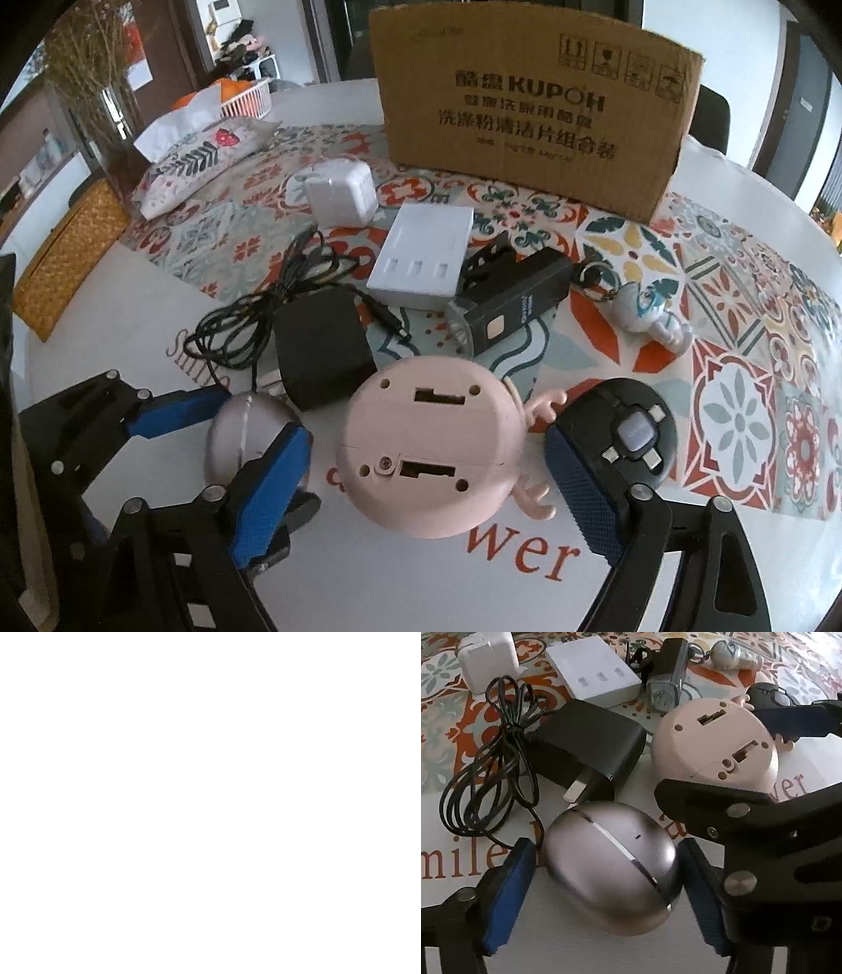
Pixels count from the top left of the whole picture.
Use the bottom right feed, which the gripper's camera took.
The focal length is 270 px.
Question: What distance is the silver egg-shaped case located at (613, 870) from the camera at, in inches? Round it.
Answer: Roughly 4 in.

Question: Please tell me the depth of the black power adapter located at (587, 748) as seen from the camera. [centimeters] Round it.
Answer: Roughly 12 cm.

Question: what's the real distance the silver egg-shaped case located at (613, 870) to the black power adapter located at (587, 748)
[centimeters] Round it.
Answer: Roughly 6 cm.

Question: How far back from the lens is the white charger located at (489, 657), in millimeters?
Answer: Roughly 154 mm.

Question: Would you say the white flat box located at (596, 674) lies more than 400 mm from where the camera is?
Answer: No.

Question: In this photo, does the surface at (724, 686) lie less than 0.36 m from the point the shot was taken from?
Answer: Yes.

